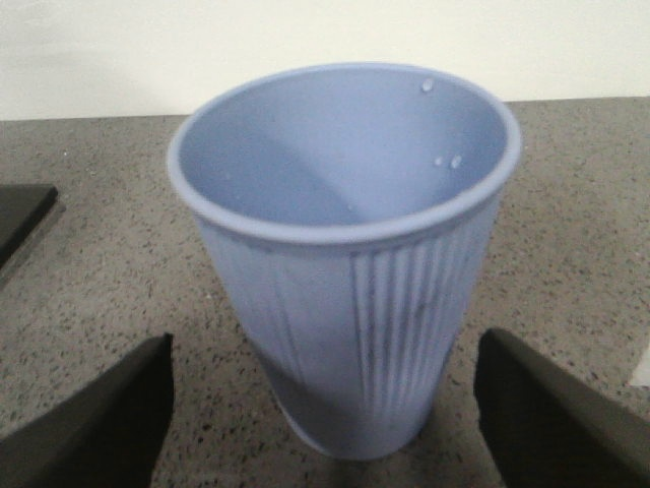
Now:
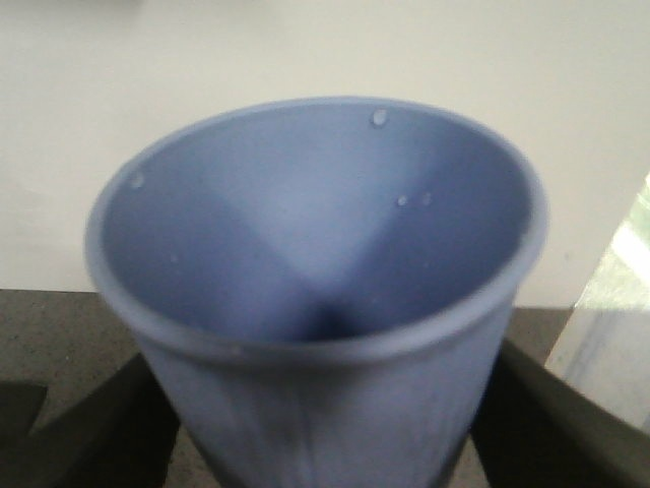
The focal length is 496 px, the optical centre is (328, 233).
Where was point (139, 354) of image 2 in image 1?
on the gripper
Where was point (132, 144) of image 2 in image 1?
out of view
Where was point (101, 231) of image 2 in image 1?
moved
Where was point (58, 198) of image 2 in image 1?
out of view
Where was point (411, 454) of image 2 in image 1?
moved
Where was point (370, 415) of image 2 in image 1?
moved
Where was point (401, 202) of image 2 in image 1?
moved
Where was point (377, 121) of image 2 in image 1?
moved
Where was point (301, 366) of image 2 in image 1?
moved
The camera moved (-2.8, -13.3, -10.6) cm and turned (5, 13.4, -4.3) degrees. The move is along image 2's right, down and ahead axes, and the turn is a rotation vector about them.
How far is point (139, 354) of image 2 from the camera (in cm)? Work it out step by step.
Same point in image 1: it moves with the camera, so can't triangulate
Depth by eye ≈ 10.2 cm
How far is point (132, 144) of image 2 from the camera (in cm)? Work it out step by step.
Same point in image 1: out of view, so can't triangulate
Depth by eye ≈ 38.2 cm
